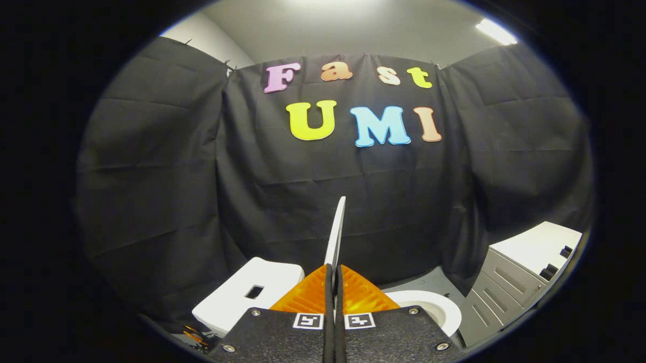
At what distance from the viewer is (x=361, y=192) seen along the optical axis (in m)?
1.043

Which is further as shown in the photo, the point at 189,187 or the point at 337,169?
the point at 337,169

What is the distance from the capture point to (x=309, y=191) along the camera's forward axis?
105.1 cm

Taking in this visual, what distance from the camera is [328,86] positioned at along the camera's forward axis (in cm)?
109.1

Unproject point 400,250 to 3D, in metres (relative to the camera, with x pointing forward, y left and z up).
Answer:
(1.054, -0.532, -0.541)

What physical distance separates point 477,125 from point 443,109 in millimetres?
322

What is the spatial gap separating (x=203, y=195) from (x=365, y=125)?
3.574 ft

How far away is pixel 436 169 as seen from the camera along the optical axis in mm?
1056

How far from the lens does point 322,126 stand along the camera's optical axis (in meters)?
1.072

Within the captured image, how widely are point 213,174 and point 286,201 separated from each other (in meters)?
0.510

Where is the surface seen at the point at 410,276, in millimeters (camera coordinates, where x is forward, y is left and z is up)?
(1098, -690, -870)

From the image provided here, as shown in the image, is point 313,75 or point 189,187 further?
point 313,75

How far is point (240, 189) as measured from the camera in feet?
3.376

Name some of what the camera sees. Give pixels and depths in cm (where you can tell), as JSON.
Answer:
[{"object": "toilet lid", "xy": [336, 234]}, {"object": "grey cabinet", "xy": [515, 280]}, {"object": "round white toilet seat", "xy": [434, 306], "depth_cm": 33.3}, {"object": "black cloth wall", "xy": [197, 206], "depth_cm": 79.5}, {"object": "white tank", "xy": [252, 293], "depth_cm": 33.0}]

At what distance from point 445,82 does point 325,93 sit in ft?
3.530

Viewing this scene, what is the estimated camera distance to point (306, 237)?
3.397 ft

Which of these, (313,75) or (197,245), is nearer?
(197,245)

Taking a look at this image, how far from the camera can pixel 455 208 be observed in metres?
1.074
